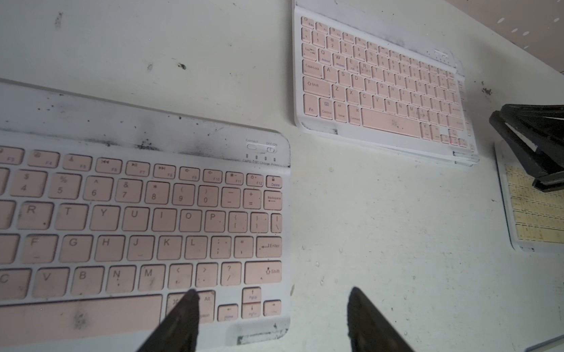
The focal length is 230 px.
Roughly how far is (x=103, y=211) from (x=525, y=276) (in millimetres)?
466

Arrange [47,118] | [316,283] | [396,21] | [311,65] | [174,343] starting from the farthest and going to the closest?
[396,21] → [311,65] → [316,283] → [47,118] → [174,343]

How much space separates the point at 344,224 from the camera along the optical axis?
209 millimetres

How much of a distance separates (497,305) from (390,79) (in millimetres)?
270

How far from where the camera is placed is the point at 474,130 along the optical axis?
328 millimetres

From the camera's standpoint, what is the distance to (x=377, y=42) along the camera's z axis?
0.26 metres

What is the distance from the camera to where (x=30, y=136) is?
0.413 ft

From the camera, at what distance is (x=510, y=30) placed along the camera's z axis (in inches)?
18.24

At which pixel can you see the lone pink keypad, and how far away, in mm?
[118, 224], 137 mm

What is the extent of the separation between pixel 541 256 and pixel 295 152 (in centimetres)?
39.3

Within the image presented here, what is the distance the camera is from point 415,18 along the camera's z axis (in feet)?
1.07

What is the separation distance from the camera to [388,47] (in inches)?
10.60

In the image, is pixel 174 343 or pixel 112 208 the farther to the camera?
pixel 112 208

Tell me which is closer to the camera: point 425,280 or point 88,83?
point 88,83

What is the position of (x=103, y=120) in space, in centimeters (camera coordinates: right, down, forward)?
(-11.7, -3.4, 14.3)

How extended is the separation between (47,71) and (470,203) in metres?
0.42

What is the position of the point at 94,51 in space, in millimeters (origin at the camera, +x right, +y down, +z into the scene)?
(-132, -82, 152)

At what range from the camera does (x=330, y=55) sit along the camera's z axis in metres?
0.23
